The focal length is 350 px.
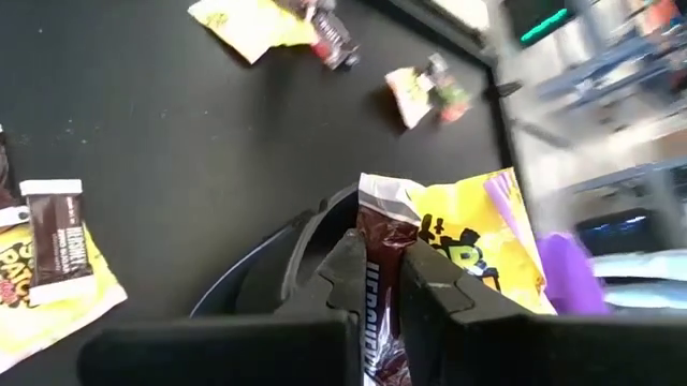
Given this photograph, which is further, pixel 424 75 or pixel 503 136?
pixel 503 136

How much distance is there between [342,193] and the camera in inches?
8.58

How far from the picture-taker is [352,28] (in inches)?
19.01

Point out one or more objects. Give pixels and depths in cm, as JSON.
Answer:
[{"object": "dark brown candy bar", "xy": [378, 295], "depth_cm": 9.3}]

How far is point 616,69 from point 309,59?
3.86m

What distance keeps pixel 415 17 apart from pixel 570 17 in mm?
3139

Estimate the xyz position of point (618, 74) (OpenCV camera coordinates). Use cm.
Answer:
(253.9, -107.0, 316.8)

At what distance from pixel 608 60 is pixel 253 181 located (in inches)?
135.61

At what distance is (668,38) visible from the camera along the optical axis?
2.67m

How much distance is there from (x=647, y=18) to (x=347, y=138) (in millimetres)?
3524

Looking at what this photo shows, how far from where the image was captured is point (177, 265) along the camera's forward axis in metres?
0.27

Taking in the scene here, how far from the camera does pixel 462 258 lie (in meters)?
0.10

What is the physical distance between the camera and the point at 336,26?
428 mm

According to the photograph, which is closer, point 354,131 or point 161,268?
point 161,268

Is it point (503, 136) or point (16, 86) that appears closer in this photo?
point (16, 86)

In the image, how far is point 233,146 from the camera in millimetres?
326

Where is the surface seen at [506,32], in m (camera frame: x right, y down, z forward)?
(1.485, -1.436, 3.135)

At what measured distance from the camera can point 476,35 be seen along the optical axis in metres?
0.67
